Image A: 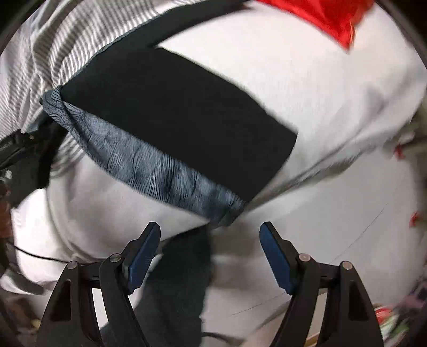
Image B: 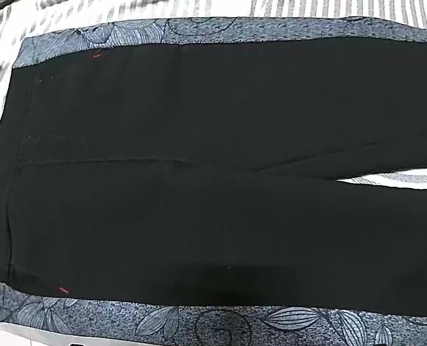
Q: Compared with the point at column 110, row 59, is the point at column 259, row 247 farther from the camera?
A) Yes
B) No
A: B
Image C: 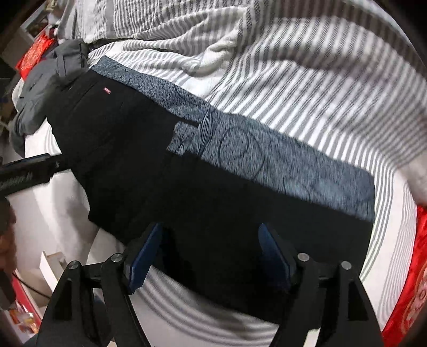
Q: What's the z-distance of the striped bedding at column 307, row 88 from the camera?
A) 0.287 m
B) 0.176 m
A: B
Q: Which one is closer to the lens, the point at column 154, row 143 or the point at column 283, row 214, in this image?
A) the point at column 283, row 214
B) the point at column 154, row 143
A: A
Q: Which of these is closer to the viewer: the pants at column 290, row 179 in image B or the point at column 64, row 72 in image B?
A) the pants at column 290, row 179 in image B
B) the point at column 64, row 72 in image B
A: A
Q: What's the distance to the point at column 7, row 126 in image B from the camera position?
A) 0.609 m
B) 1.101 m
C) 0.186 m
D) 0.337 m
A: D
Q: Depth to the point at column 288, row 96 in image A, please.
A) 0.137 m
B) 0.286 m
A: A
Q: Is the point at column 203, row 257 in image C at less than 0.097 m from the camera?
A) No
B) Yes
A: A
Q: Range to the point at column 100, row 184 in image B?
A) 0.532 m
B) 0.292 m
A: B
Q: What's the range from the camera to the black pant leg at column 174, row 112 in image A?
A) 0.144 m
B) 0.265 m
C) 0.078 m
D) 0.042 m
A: A
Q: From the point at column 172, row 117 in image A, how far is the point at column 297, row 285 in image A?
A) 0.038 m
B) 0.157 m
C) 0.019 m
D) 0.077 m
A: B
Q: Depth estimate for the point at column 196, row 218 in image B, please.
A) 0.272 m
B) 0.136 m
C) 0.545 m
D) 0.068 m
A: A
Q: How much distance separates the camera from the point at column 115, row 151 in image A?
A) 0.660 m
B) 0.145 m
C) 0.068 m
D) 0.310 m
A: B
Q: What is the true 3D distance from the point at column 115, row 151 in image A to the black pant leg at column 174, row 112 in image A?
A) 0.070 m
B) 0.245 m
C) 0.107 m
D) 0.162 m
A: A
